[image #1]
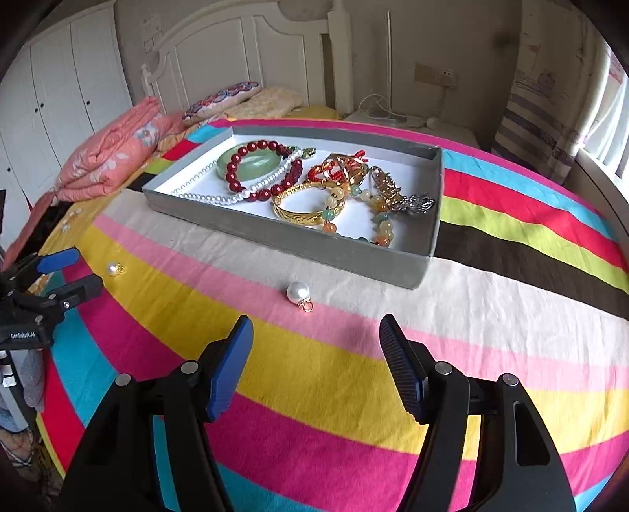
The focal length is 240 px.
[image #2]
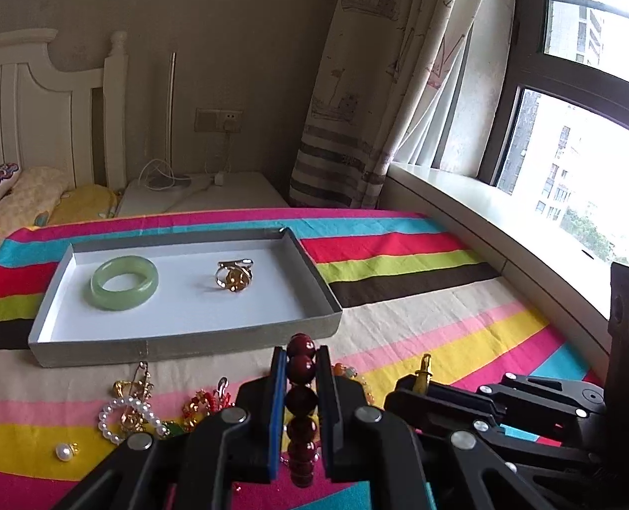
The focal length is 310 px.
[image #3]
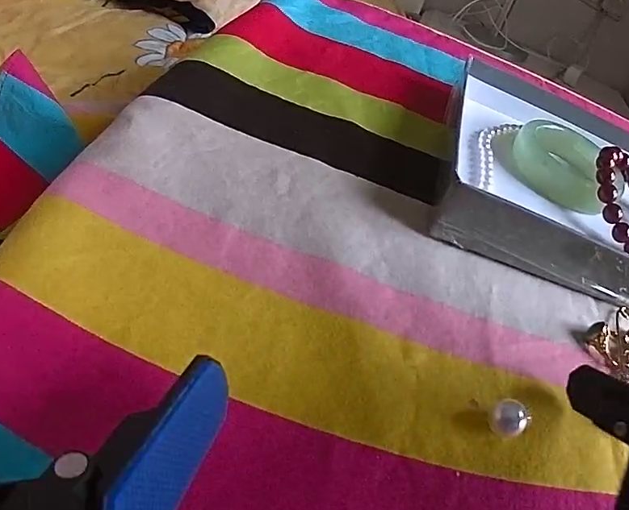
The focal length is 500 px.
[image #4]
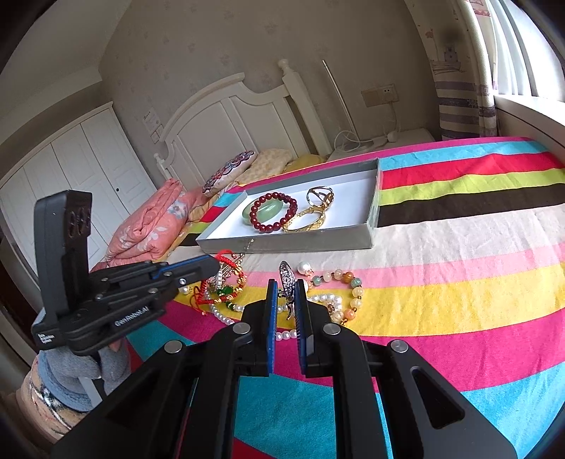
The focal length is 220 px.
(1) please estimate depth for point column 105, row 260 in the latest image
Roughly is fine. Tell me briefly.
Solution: 1168 mm or so.
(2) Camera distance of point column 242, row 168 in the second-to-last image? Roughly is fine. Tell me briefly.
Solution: Depth: 224 mm.
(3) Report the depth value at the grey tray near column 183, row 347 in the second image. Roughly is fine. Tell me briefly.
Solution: Looks like 225 mm.
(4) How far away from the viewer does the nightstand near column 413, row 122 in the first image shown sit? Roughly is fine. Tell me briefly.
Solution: I'd say 753 mm.
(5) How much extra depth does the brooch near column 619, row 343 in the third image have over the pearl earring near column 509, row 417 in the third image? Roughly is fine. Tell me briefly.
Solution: Around 44 mm deeper.
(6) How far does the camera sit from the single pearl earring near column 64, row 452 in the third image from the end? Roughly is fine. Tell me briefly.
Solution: I'd estimate 123 mm.
